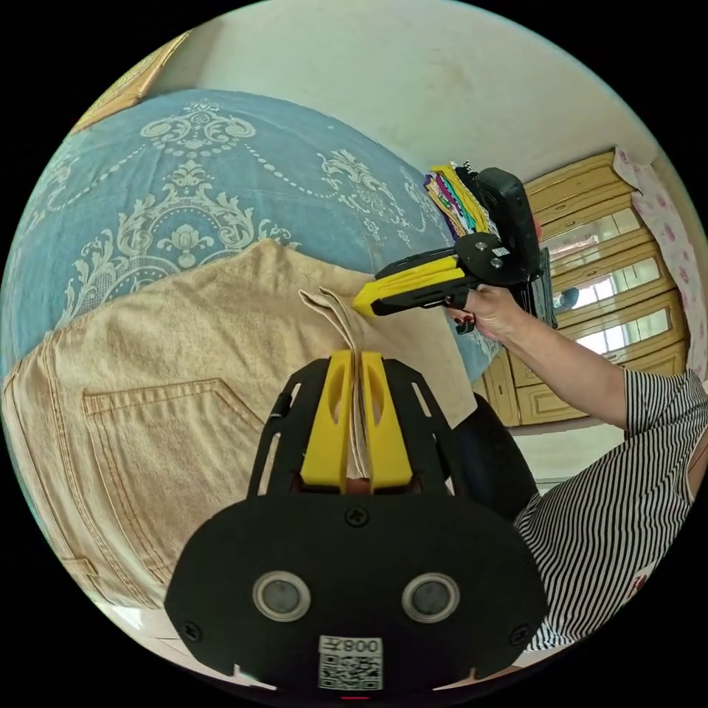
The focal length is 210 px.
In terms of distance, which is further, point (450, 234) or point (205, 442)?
point (450, 234)

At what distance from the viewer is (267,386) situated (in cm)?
30.5

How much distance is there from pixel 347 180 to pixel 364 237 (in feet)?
1.04

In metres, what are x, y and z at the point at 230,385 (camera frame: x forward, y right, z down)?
(0.272, -0.191, 0.035)

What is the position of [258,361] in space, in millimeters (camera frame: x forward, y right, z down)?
(294, -153, -1)

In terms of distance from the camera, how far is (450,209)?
1.21m

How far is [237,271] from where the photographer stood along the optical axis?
0.953 feet

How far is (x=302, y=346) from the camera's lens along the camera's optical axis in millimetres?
346

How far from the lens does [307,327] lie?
36.1 centimetres

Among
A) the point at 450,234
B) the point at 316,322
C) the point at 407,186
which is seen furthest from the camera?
the point at 450,234

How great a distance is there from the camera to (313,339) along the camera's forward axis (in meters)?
0.36

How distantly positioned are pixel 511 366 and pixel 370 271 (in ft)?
9.36

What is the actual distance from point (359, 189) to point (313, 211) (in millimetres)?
341

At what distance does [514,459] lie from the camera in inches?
23.51

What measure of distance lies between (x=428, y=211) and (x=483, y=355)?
38.11 inches

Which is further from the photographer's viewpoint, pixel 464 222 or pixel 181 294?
pixel 464 222

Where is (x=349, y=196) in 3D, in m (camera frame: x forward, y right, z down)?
(0.600, -0.034, -0.586)

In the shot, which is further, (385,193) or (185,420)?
(385,193)

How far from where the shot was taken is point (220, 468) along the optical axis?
234 mm

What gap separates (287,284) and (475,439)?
2.612 ft

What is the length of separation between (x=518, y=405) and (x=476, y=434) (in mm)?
2695

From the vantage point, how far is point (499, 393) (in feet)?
8.86

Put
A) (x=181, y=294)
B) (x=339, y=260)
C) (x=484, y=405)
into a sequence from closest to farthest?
1. (x=181, y=294)
2. (x=339, y=260)
3. (x=484, y=405)
